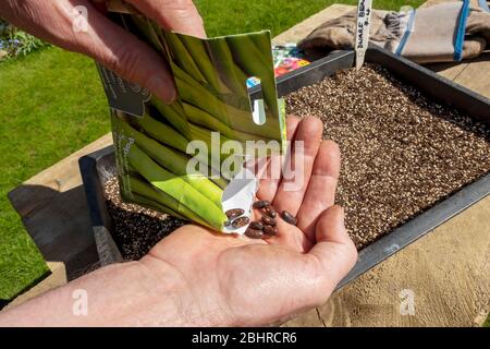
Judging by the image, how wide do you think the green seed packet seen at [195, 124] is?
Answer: Approximately 11.2 cm.
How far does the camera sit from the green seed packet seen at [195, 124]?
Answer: Approximately 42.9 cm.
